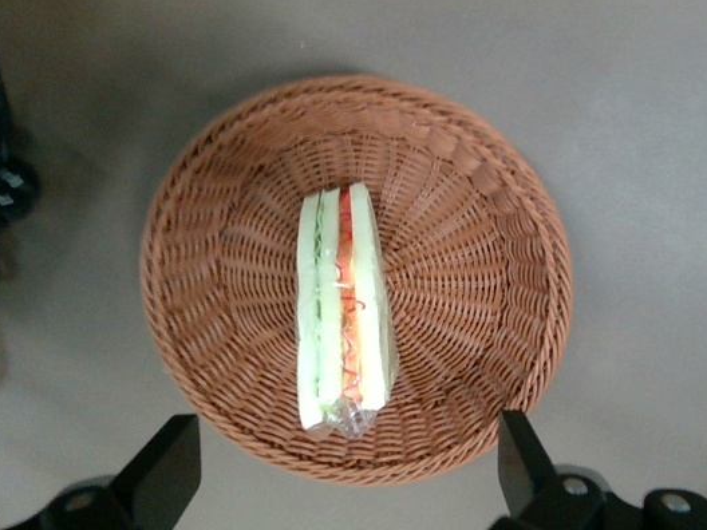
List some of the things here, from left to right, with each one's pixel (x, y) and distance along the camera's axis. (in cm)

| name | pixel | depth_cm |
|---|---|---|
| wrapped sandwich | [347, 356] | 29.9 |
| brown wicker basket | [476, 246] | 38.4 |

